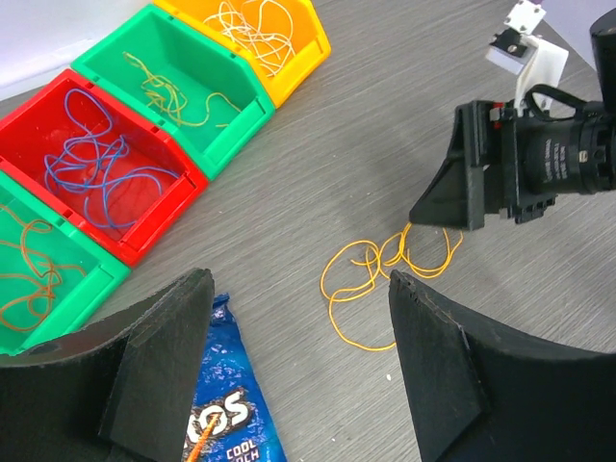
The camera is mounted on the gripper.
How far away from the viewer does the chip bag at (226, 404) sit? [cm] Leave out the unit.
33.4
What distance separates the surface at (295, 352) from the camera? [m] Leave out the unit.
0.382
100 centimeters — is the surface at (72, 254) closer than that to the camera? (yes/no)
yes
